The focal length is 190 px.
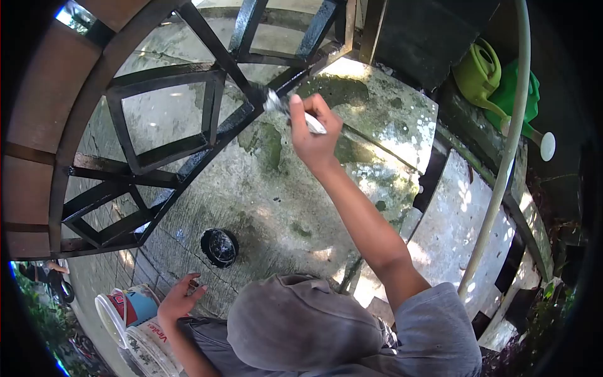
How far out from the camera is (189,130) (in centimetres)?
63.7

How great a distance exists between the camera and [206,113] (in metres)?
0.319

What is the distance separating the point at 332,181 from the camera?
30.0 cm

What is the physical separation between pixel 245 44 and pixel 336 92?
314 millimetres

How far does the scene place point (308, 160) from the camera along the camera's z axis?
0.283 meters

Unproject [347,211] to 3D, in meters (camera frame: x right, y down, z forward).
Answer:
(0.078, 0.038, 0.303)

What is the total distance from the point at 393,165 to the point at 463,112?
14.16 inches

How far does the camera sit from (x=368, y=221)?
0.290m

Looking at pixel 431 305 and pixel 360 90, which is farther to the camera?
pixel 360 90

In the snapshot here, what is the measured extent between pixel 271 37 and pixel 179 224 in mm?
810

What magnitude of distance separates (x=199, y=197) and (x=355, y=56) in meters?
0.713

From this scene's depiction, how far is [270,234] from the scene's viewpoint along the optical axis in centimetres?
58.8

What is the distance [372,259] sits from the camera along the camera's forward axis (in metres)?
0.303

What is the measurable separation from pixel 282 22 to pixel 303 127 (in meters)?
0.656

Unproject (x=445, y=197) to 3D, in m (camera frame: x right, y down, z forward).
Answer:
(0.513, 0.033, 0.534)

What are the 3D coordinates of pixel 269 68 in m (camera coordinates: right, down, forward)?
(-0.090, -0.369, 0.508)

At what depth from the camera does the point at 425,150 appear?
1.427 feet

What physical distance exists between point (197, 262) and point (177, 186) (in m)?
0.430

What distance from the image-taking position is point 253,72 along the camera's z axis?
52.3 centimetres

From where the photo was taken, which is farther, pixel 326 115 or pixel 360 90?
pixel 360 90
